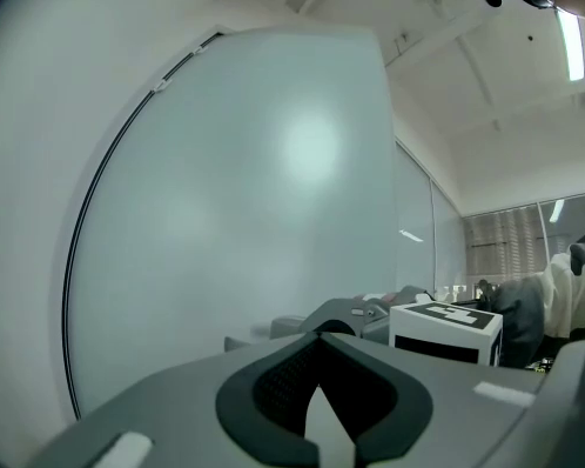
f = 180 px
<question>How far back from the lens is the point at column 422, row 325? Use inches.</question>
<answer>about 2.8 in</answer>
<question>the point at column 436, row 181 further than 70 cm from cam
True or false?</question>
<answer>true</answer>
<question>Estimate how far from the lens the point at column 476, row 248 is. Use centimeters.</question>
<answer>about 164.5 cm</answer>
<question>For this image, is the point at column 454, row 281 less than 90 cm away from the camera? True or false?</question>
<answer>false</answer>
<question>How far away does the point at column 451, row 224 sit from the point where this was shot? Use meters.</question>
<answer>about 1.553 m</answer>
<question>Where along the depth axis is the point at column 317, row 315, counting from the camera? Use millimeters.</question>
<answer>about 174 mm</answer>
